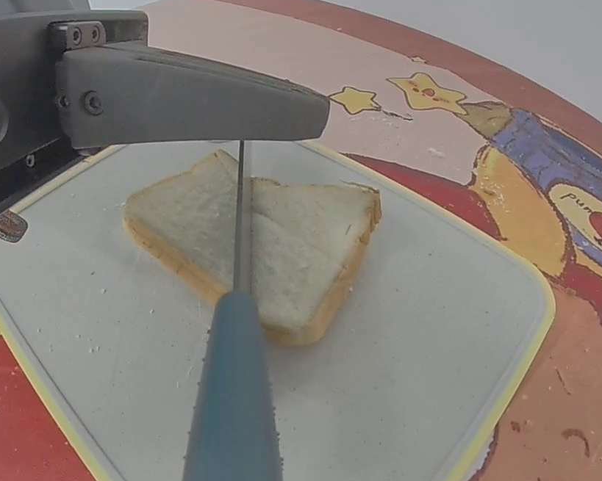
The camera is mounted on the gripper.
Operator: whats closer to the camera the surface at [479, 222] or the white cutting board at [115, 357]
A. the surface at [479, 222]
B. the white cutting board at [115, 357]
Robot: B
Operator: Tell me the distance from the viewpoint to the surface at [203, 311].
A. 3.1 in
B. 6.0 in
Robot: B
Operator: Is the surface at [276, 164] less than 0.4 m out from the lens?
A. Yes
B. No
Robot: A
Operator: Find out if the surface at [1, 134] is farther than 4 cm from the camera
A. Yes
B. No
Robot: A
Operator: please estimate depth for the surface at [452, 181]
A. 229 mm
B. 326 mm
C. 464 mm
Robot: A
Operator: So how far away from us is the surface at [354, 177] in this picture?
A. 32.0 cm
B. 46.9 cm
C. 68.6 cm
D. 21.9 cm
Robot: D
